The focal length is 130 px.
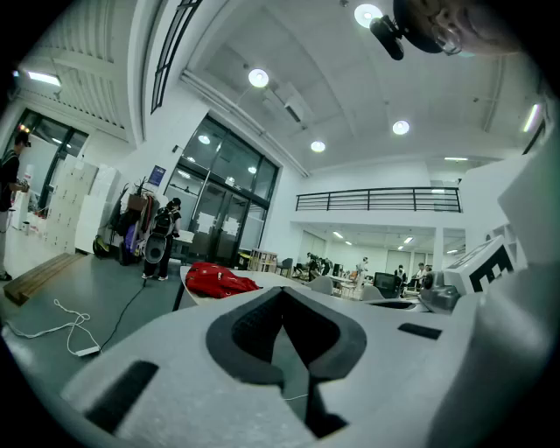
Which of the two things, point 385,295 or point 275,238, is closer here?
point 385,295

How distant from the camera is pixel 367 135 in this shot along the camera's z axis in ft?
12.094

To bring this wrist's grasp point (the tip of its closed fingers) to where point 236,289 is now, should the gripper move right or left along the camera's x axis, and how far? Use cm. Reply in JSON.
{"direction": "left", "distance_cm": 27.0}

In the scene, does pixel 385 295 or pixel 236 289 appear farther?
pixel 385 295

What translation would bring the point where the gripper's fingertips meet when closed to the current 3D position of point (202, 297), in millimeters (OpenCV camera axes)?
(-405, 329, 462)

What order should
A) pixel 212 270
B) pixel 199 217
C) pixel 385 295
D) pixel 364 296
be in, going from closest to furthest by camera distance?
1. pixel 212 270
2. pixel 364 296
3. pixel 385 295
4. pixel 199 217

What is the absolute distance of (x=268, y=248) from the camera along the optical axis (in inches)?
192.08

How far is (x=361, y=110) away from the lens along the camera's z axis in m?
2.957

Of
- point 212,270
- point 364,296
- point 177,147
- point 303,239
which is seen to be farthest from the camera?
point 303,239

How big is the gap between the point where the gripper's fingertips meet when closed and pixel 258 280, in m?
1.198

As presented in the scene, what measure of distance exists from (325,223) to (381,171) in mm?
2908

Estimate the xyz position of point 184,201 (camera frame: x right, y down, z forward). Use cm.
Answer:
(-256.6, -59.5, 307.7)

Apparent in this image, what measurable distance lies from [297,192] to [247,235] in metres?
3.085

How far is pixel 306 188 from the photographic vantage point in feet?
19.427

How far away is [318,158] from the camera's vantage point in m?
5.448

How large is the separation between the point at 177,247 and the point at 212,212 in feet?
4.588

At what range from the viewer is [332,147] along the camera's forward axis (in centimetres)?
467.2

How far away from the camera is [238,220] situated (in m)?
4.348

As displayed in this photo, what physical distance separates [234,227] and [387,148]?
621.6 centimetres

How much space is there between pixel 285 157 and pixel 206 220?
3.909 m

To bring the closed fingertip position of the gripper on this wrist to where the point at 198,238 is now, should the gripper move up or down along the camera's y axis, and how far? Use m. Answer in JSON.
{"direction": "down", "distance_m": 0.360}

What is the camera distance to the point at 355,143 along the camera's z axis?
4.114 meters

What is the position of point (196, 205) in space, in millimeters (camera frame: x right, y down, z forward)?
(-2298, -515, 3278)

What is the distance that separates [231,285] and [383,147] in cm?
605.7

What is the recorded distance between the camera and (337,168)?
17.137 feet

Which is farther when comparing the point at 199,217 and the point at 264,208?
the point at 264,208

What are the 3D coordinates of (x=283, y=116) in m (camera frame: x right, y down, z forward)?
(0.128, -3.431, 3.555)
